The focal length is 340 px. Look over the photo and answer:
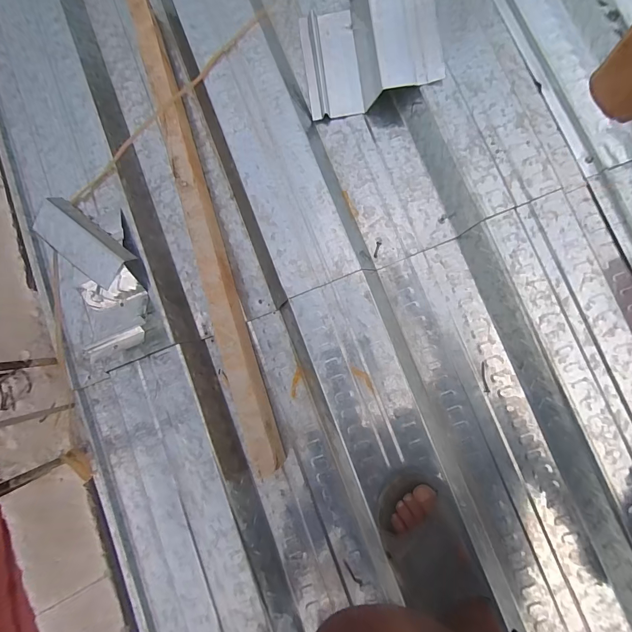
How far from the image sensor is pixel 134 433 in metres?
0.554

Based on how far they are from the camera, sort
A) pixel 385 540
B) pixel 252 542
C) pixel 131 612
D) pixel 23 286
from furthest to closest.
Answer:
1. pixel 23 286
2. pixel 131 612
3. pixel 252 542
4. pixel 385 540

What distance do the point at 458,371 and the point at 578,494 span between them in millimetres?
252

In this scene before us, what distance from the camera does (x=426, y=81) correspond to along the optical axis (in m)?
0.552

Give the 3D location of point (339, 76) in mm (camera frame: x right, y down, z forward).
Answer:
(42, -440, 618)

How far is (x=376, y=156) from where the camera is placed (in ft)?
1.971

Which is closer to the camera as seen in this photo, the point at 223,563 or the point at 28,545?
the point at 223,563

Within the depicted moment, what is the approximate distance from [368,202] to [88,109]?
1.721ft

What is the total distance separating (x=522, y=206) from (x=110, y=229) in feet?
2.182

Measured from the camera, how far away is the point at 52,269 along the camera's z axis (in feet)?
2.019

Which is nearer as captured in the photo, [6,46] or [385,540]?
[385,540]

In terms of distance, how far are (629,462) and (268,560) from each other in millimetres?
559

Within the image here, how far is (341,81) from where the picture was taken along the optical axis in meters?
0.617

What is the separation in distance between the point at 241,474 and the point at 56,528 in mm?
417

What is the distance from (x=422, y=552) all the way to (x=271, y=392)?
317 mm

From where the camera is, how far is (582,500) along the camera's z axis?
0.516 meters

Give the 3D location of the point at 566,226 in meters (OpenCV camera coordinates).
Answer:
(0.379, -0.135, 0.510)

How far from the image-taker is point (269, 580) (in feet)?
1.773

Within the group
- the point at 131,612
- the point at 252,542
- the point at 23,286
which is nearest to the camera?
the point at 252,542

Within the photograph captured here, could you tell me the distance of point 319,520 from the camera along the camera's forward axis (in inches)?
22.32

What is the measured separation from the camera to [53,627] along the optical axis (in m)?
0.632

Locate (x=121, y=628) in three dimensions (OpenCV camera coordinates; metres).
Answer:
(-0.357, 0.574, 0.618)
